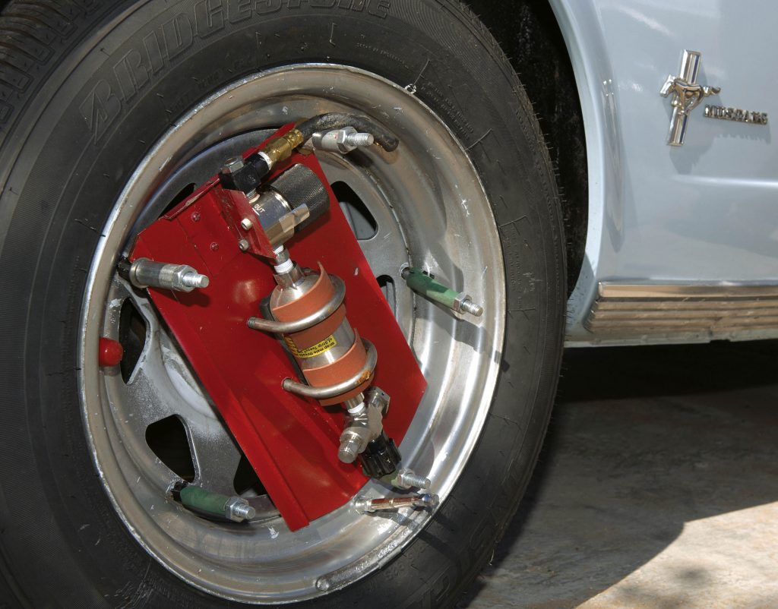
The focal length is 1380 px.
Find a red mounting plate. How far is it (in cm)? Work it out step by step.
Position in the image: (261, 358)
Opposite edges: (202, 187), (349, 499)
Span in the image = √((349 − 202)² + (499 − 187)²) = 345 px
Actual span ≈ 25.1 cm
Depth = focal length × actual span ÷ span in the image = 1380 × 25.1 ÷ 345 = 100.4 cm
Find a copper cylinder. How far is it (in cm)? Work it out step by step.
Position in the image: (321, 339)
Opposite edges: (295, 283), (351, 396)
Span in the image = √((351 − 295)² + (396 − 283)²) = 126 px
Actual span ≈ 9.0 cm
Depth = focal length × actual span ÷ span in the image = 1380 × 9.0 ÷ 126 = 98.6 cm
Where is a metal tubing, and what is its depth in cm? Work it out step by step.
Position in the image: (305, 320)
Opposite edges: (252, 329), (345, 295)
Span in the image = √((345 − 252)² + (329 − 295)²) = 99 px
Actual span ≈ 6.9 cm
Depth = focal length × actual span ÷ span in the image = 1380 × 6.9 ÷ 99 = 96.2 cm
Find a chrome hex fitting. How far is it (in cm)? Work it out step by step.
Position in the image: (166, 276)
Opposite edges: (129, 270), (208, 282)
Span in the image = √((208 − 129)² + (282 − 270)²) = 80 px
Actual span ≈ 5.3 cm
Depth = focal length × actual span ÷ span in the image = 1380 × 5.3 ÷ 80 = 91.4 cm
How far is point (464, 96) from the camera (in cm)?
104.7
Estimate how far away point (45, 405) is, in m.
0.833
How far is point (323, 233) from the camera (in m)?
1.036
